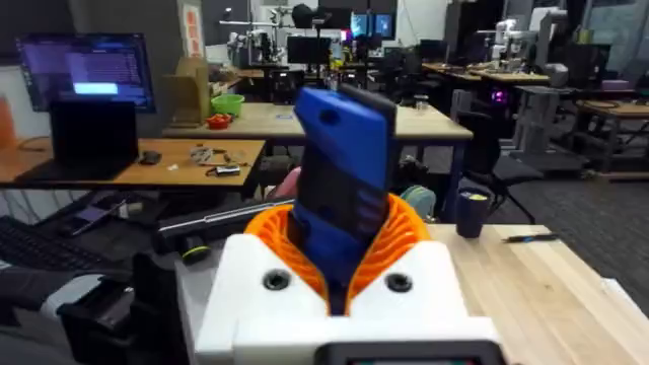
What's the range from the camera to point (23, 307)? Report lengths in cm.
Answer:
35.3 centimetres
How far apart, point to point, are point (52, 286) and point (23, 307)? Report lengths in cm.
Answer:
3.0 centimetres
From this vantage point, how far off is point (52, 286)? Report lengths in cm.
Answer:
35.9 centimetres
